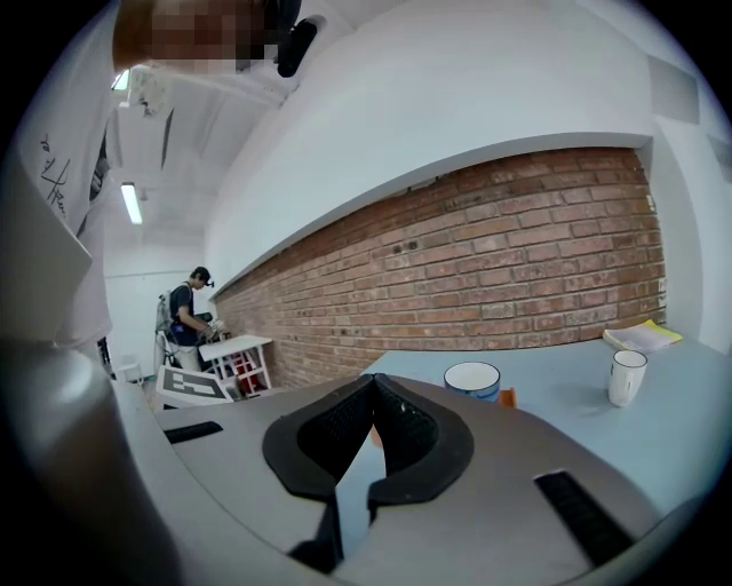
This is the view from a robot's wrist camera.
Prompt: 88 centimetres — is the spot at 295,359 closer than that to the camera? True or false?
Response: False

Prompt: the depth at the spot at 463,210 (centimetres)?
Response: 54.6

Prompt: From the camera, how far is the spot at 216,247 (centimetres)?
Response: 207.7

